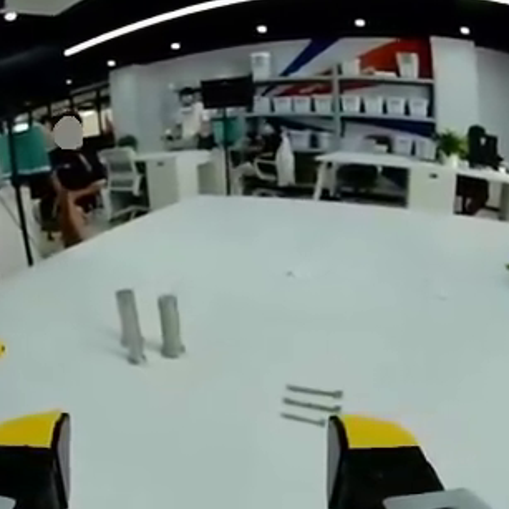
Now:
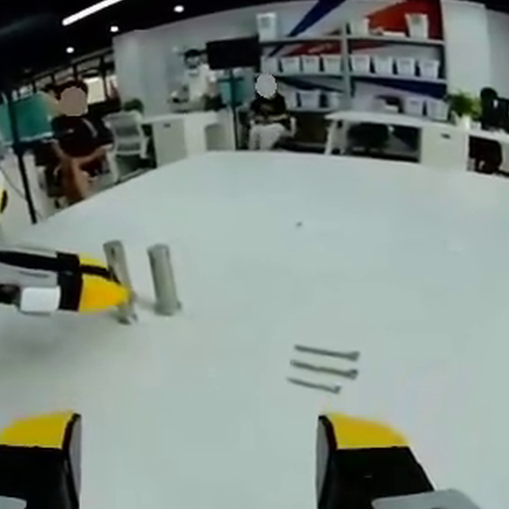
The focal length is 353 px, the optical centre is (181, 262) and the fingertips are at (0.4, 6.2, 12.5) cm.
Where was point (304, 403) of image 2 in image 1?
[295, 436]
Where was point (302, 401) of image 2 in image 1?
[294, 433]
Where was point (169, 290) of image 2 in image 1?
[175, 336]
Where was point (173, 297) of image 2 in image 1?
[177, 341]
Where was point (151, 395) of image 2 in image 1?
[159, 427]
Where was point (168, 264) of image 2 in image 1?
[175, 312]
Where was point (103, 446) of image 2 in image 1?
[106, 478]
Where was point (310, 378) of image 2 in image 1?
[301, 413]
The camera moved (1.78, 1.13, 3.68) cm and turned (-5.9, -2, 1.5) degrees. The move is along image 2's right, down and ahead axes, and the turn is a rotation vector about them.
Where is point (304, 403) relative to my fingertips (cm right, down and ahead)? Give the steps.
In image 1: (295, 436)
Lens distortion: too large to triangulate
Depth by eye ≈ 21.3 cm
Right of the camera ≈ 8.2 cm
Down from the camera ≈ 9.5 cm
From the fingertips = (right, down, depth) − fingertips = (8.2, 9.5, 21.3) − (0.4, 6.2, 12.5) = (7.8, 3.3, 8.8) cm
Between the fingers? no
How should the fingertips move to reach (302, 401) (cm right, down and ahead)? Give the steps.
In image 1: (294, 433)
Lens distortion: too large to triangulate
Depth by eye ≈ 21.5 cm
Right of the camera ≈ 8.2 cm
Down from the camera ≈ 9.3 cm
From the fingertips = (right, down, depth) − fingertips = (8.2, 9.3, 21.5) − (0.4, 6.2, 12.5) = (7.8, 3.1, 9.0) cm
Between the fingers? no
